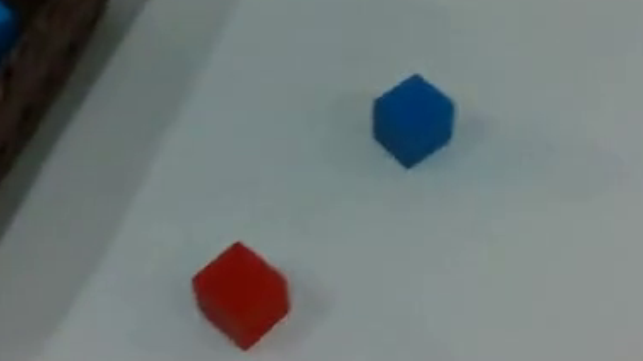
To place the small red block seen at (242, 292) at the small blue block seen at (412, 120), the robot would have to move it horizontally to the right in the image.
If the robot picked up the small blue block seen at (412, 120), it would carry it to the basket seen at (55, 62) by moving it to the left in the frame.
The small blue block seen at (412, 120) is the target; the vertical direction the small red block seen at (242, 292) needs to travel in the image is up.
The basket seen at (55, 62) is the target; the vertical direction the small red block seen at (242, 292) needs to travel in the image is up.
